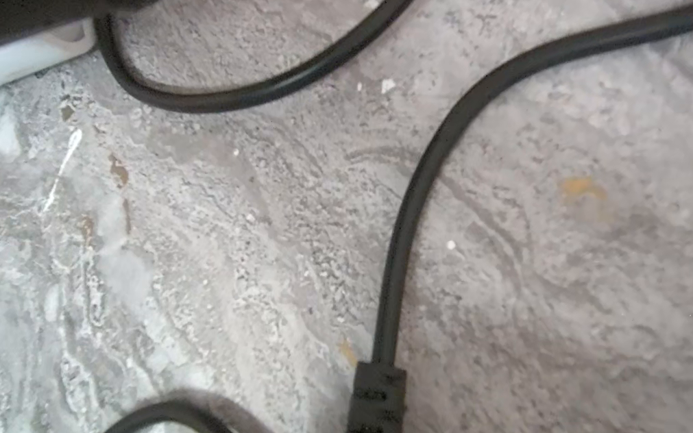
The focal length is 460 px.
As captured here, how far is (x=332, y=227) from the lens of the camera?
0.382ft

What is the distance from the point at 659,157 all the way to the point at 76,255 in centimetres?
16.1

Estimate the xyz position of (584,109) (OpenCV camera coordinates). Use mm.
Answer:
(52, -22, 99)

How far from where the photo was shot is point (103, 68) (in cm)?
15.9

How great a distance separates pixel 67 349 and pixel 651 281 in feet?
0.519

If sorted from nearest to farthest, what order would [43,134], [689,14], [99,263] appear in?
1. [689,14]
2. [99,263]
3. [43,134]

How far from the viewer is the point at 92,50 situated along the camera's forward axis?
16.2 cm

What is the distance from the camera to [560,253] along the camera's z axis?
9.5 cm

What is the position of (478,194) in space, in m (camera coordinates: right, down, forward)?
(0.030, -0.004, 0.104)

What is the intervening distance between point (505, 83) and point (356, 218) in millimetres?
45

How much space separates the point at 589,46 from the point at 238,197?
92mm

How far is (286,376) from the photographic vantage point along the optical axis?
114mm

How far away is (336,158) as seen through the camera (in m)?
0.120

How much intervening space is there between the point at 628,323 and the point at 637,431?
0.063 ft

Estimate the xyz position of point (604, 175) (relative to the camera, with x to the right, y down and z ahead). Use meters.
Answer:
(0.054, -0.008, 0.095)

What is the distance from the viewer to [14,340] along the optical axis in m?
0.153

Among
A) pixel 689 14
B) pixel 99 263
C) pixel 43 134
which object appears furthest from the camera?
pixel 43 134

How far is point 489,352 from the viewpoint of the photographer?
0.318ft

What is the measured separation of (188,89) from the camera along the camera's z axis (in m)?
0.143

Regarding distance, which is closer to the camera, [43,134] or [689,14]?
[689,14]

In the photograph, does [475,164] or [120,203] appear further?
[120,203]

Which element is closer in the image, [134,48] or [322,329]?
[322,329]

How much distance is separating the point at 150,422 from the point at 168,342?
20 mm
